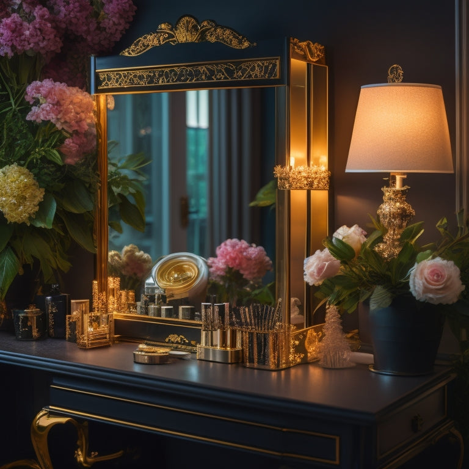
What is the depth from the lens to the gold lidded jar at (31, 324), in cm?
260.7
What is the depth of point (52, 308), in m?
2.643
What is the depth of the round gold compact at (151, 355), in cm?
224.0
